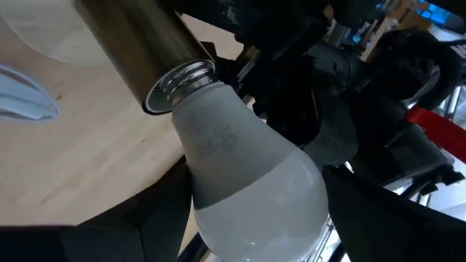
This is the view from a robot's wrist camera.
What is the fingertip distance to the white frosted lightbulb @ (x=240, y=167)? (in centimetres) 2.5
